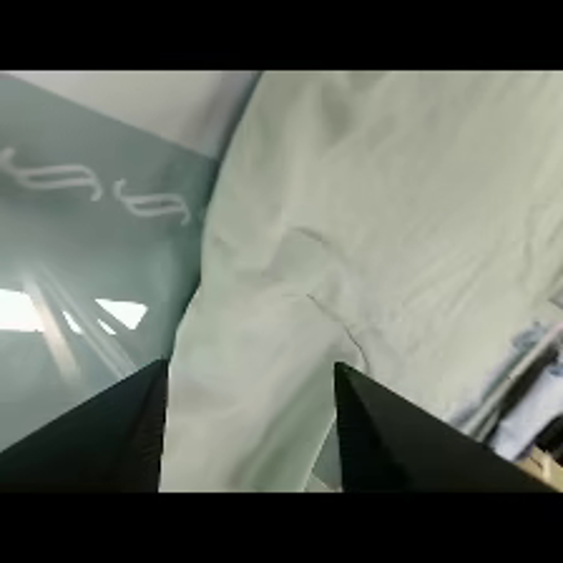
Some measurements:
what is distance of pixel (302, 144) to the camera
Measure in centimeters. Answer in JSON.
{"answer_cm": 21.4}
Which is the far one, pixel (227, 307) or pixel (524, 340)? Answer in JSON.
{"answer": "pixel (524, 340)"}
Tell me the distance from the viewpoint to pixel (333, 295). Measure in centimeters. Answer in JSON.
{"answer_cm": 30.3}
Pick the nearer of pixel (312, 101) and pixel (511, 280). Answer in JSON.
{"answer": "pixel (312, 101)"}
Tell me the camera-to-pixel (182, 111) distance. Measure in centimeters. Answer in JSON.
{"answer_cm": 17.0}
